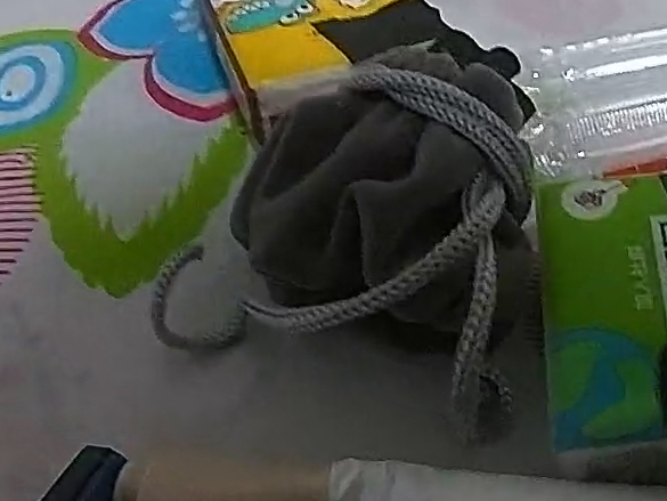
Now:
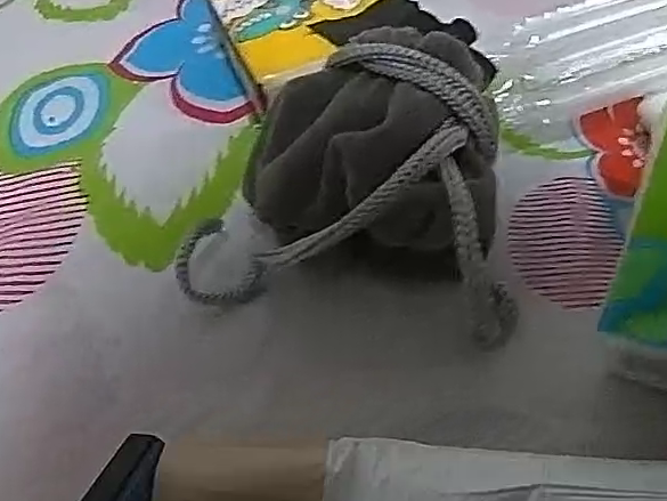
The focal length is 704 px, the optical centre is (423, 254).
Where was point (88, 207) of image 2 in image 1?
[43, 207]
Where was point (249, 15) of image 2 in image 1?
[244, 1]
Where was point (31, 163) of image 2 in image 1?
out of view
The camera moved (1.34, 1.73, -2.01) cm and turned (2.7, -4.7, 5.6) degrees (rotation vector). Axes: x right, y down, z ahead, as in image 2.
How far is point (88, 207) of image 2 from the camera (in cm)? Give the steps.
In image 1: (43, 207)
Lens distortion: too large to triangulate
Depth by eye ≈ 17.8 cm
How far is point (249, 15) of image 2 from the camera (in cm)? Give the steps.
In image 1: (244, 1)
Lens distortion: too large to triangulate
Depth by eye ≈ 19.0 cm
